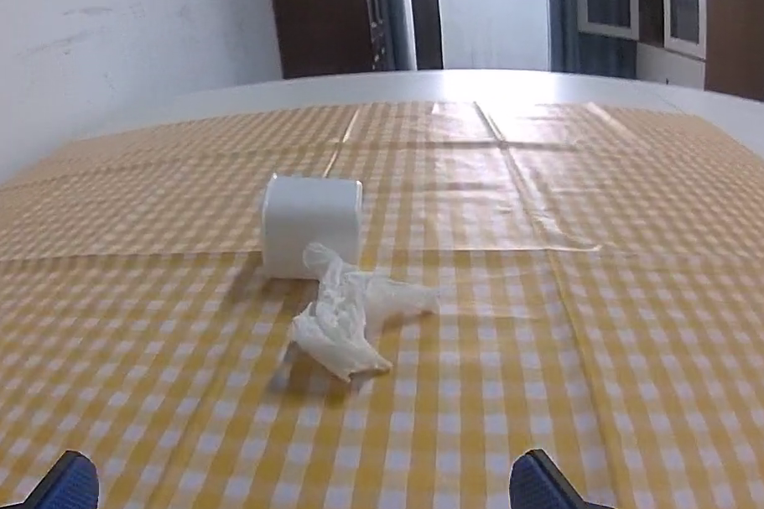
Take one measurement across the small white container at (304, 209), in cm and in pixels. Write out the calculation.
Physical size ≈ 6.0 cm
Edge pixels: (261, 225), (361, 231)
Apparent size = √((361 − 261)² + (231 − 225)²) = 100 px
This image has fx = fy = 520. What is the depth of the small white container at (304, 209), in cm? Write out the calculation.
Distance = focal length × physical size / apparent size = 520 × 6.0 / 100 = 31.2 cm
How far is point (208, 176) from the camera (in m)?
0.57
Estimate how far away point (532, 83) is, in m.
0.86
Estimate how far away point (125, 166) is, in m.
0.68
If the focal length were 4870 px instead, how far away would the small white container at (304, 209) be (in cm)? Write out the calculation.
Distance = focal length × physical size / apparent size = 4870 × 6.0 / 100 = 292.2 cm
